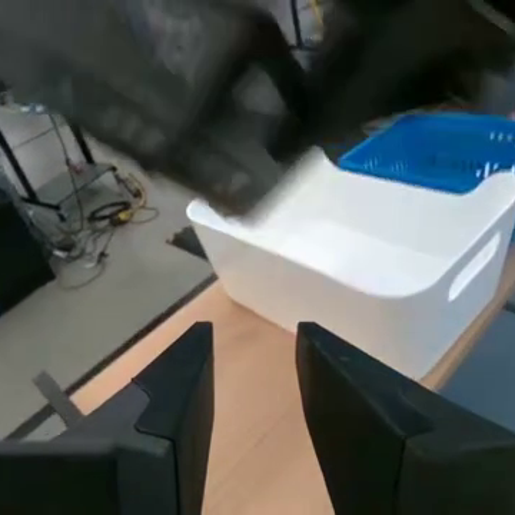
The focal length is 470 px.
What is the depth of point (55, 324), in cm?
215.2
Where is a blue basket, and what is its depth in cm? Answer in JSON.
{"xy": [439, 152], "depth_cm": 43.6}
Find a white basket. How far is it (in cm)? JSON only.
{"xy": [366, 256], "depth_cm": 37.8}
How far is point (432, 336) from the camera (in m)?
0.274
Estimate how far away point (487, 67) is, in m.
0.143
